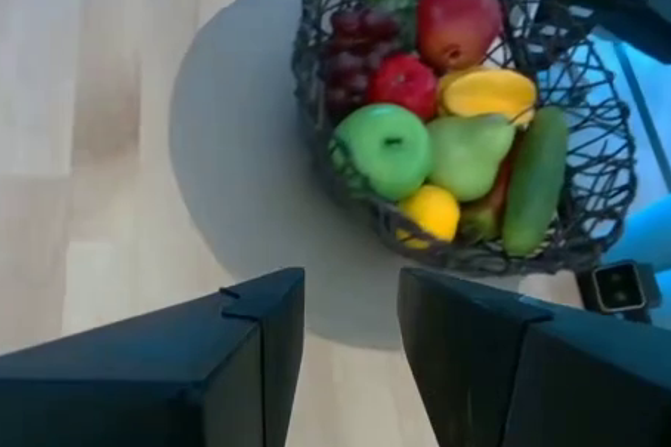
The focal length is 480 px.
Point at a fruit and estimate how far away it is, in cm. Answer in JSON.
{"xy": [537, 179], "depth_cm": 41.5}
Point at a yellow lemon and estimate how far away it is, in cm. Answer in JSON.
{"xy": [432, 209], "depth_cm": 37.2}
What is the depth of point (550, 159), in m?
0.426
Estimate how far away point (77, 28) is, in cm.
39.2
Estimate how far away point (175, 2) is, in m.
0.439
